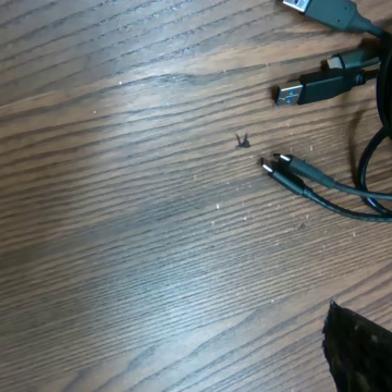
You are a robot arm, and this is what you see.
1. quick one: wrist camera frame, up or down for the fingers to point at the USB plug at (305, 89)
up
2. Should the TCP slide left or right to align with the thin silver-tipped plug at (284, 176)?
right
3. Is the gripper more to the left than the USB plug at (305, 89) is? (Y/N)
Y
